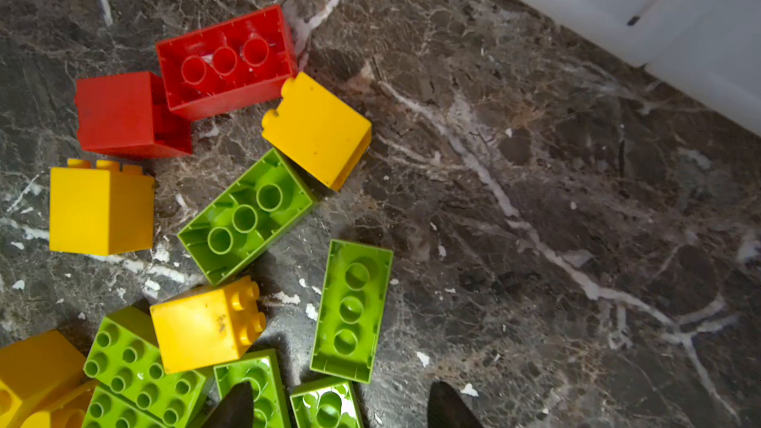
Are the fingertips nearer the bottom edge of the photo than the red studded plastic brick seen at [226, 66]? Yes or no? Yes
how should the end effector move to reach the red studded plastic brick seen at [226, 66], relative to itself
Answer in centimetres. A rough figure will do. Left 6 cm, up 8 cm, forward 11 cm
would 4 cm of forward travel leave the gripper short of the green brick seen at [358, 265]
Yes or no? Yes
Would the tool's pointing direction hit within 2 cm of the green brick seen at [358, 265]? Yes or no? Yes
